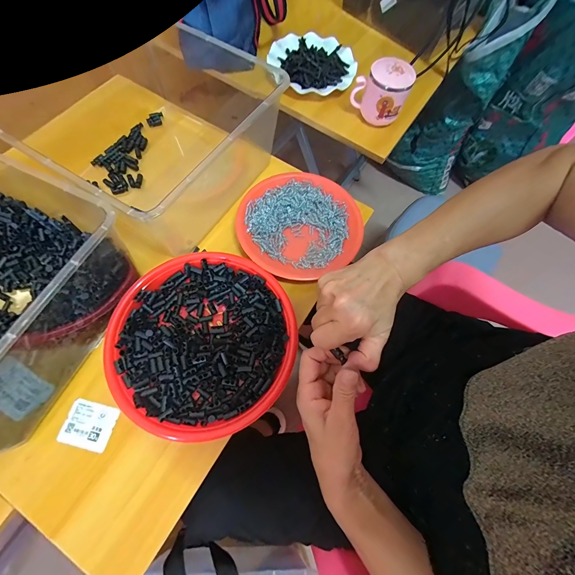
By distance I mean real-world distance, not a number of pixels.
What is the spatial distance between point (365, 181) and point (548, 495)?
3.670ft

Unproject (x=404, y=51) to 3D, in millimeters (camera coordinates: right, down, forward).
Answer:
(268, -541, 656)

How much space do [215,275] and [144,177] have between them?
23.5 centimetres

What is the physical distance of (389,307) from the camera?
279 mm

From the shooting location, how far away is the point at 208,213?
46.5 cm

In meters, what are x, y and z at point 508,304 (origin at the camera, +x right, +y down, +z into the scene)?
(0.349, 0.028, 0.453)

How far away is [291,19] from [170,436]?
53.53 inches

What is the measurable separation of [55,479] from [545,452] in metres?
0.48

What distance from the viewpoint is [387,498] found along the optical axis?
294 mm

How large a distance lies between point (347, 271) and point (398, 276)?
0.05 meters

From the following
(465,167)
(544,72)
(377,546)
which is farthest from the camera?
(465,167)

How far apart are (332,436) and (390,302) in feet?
0.45

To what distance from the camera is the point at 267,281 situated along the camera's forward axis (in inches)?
16.13

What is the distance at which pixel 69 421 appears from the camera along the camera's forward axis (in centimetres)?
35.2

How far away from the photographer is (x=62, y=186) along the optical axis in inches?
12.15

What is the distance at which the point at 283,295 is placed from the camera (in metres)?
0.40

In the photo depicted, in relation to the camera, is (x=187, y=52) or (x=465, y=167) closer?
(x=187, y=52)

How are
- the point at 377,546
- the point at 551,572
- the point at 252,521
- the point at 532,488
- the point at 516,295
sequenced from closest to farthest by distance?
the point at 551,572 < the point at 532,488 < the point at 377,546 < the point at 252,521 < the point at 516,295

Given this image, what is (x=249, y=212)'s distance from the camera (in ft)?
1.49

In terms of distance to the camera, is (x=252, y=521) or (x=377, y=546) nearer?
(x=377, y=546)

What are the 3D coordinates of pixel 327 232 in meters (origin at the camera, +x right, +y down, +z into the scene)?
(0.065, -0.089, 0.465)

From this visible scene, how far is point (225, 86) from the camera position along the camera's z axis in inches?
23.20

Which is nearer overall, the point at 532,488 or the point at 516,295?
the point at 532,488
